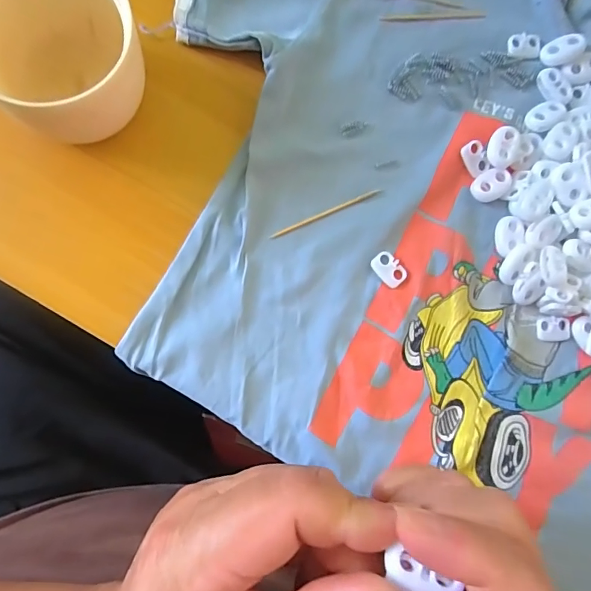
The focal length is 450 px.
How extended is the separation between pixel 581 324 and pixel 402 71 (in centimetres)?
16.2

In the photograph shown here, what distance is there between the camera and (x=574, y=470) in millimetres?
228

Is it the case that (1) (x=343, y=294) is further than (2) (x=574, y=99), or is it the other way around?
(2) (x=574, y=99)

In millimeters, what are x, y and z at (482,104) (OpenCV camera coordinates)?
(101, -103, 241)

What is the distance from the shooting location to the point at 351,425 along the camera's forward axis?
0.707 feet

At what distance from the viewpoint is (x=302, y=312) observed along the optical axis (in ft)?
0.717

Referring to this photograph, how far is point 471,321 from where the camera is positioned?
0.230 m

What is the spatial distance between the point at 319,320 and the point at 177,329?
68mm

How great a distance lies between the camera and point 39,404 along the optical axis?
0.286 meters

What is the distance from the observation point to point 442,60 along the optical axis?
23.8 centimetres

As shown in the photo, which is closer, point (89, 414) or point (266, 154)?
point (266, 154)

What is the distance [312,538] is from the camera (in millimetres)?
123

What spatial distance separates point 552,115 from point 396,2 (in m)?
0.103

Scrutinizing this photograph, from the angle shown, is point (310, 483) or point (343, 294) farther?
point (343, 294)

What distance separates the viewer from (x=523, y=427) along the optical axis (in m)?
0.228

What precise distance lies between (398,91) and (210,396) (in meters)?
0.183

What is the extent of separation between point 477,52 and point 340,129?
9.2 cm

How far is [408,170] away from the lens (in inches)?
9.08

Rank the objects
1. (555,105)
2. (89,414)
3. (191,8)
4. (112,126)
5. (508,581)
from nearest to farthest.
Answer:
1. (508,581)
2. (112,126)
3. (191,8)
4. (555,105)
5. (89,414)

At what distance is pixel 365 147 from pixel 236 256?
0.087 metres

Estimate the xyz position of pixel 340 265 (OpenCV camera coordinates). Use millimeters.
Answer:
(23, -15, 222)

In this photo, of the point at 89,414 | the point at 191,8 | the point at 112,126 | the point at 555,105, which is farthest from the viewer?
the point at 89,414

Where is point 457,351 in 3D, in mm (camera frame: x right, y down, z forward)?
(82, 28, 227)
